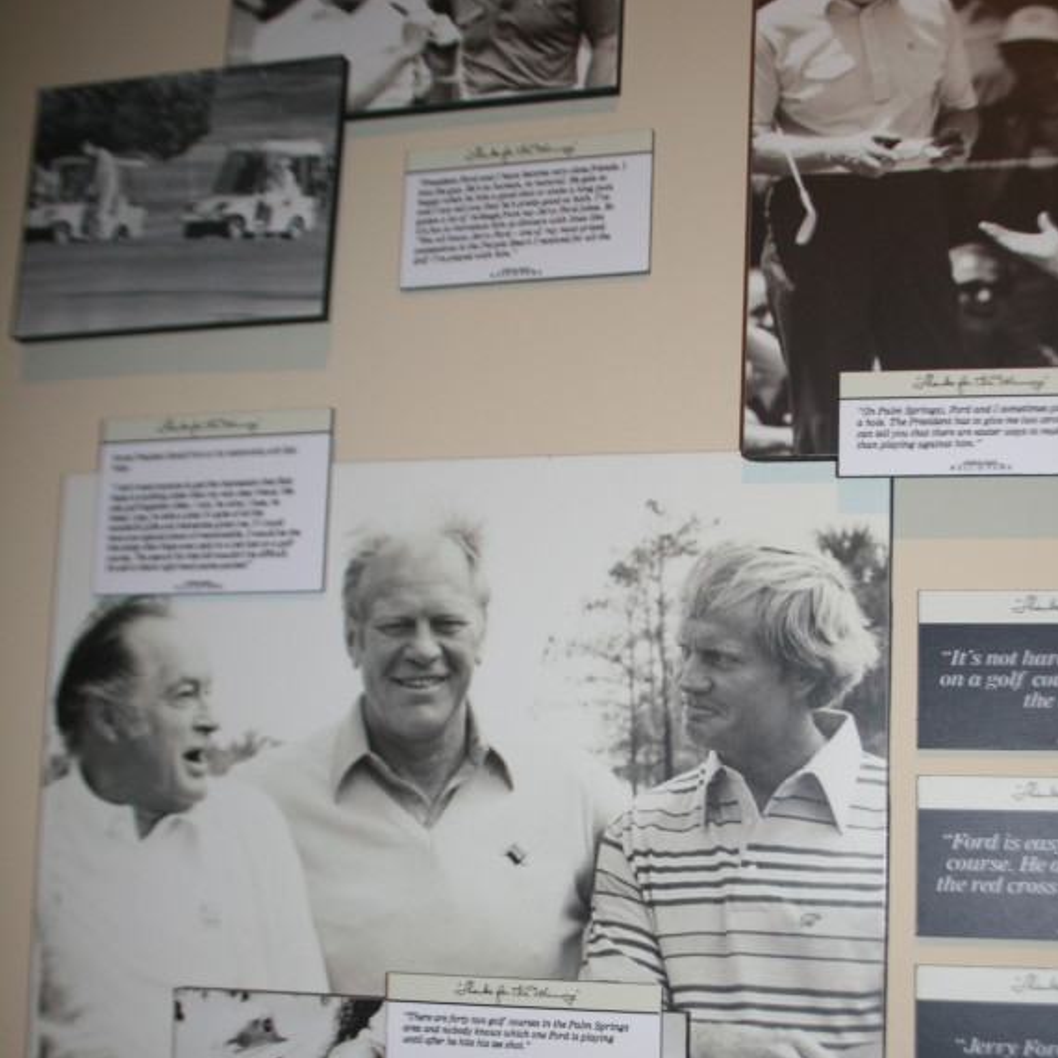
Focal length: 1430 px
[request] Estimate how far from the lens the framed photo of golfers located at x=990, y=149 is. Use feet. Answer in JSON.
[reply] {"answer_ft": 4.1}
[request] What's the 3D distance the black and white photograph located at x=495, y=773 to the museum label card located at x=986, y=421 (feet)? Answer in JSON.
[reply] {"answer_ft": 1.7}
